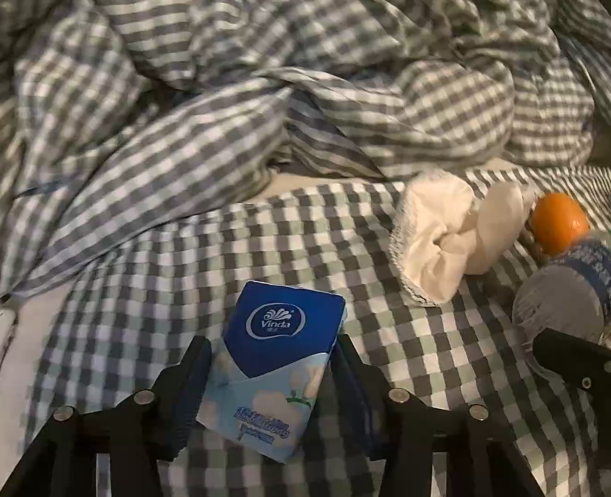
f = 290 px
Prompt: Depth estimate for the surface at (319, 58), please. Use millimeters. Reply in plain English.
Response: The depth of the surface at (319, 58) is 197 mm.

Prompt: The surface at (381, 435) is how far from the camera, in millimeters? Reply in plain English.
Response: The depth of the surface at (381, 435) is 65 mm.

Prompt: Relative to the camera, is the surface at (461, 249) nearer than the surface at (338, 195)? Answer yes or no.
Response: Yes.

Prompt: What depth does the camera see the surface at (258, 364) at, in millimeters? Reply in plain English.
Response: The distance between the lens and the surface at (258, 364) is 109 mm.

Prompt: Where along the depth axis is the surface at (317, 458), counting from the camera, in millimeters? Reply in plain English.
Response: The surface at (317, 458) is at a depth of 98 mm.

